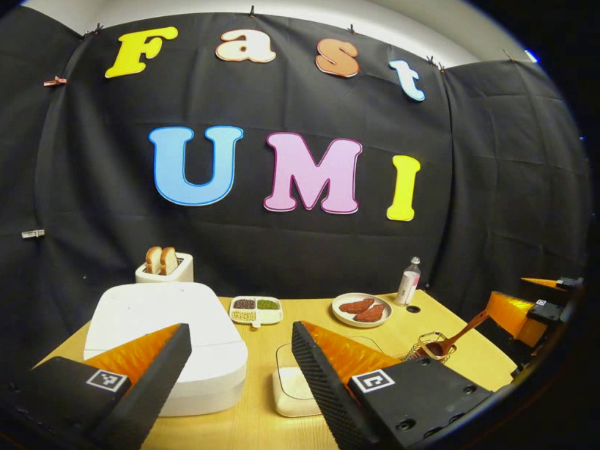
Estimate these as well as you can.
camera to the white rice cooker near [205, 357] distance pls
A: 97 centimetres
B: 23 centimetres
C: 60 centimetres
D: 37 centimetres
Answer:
B
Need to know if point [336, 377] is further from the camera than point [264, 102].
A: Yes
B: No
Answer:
B
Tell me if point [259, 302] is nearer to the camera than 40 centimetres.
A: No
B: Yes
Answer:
A
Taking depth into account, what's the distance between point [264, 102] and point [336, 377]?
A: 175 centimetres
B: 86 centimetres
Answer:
B
